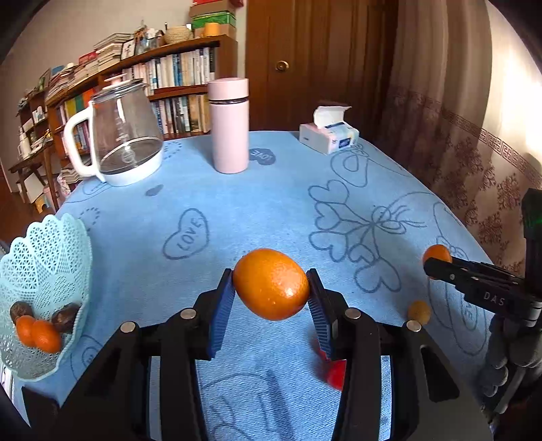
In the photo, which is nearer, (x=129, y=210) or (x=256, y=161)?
(x=129, y=210)

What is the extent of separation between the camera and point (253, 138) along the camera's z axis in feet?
1.538

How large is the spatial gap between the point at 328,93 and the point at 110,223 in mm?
1176

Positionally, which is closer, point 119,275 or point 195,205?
point 119,275

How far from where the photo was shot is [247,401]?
0.115m

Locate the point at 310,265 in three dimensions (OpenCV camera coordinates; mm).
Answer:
(45, 47, 220)

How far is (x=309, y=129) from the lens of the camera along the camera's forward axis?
1.410 ft

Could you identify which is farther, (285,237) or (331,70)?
(331,70)

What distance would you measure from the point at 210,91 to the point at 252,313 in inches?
11.79

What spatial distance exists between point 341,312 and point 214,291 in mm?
59

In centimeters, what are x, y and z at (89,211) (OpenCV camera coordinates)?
(-29.7, -1.7, 25.1)

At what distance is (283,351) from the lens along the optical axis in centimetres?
15.0

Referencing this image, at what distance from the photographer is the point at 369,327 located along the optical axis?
0.210 ft

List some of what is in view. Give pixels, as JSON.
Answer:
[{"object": "pale-green lattice plastic basket", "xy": [50, 244]}]

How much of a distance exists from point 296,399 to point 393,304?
0.137 m

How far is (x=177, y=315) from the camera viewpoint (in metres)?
0.073

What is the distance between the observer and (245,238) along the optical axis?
244 mm

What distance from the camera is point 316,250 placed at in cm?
23.5
